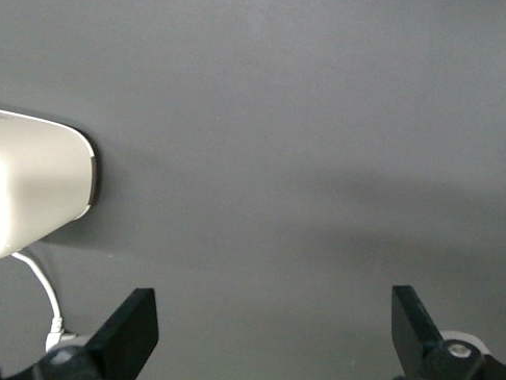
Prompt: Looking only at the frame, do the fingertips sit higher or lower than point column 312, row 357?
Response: higher

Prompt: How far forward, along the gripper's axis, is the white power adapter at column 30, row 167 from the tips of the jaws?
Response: 26.6 cm

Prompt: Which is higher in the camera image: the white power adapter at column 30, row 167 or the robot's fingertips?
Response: the white power adapter at column 30, row 167

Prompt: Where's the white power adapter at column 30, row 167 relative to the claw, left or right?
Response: left

